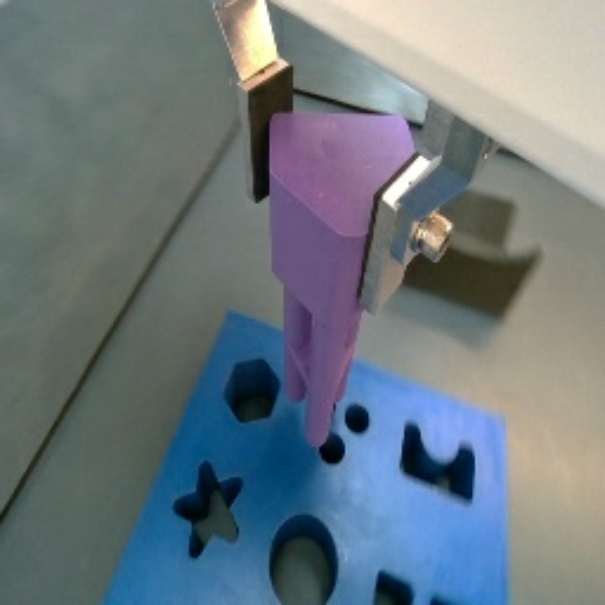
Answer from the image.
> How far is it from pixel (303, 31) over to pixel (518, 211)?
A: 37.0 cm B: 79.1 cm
A: 37.0 cm
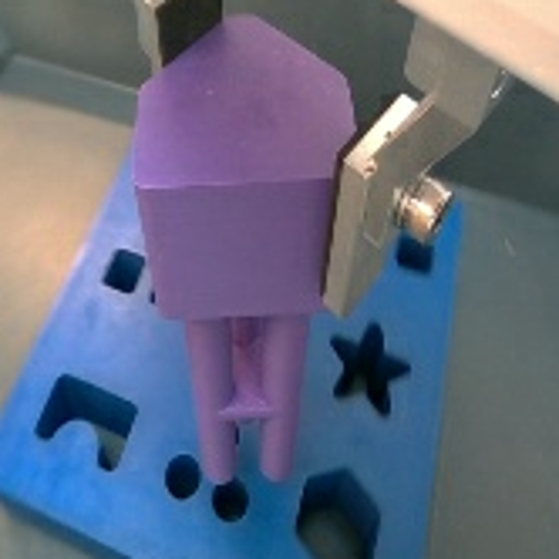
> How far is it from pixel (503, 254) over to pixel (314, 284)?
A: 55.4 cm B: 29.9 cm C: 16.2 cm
B: 29.9 cm
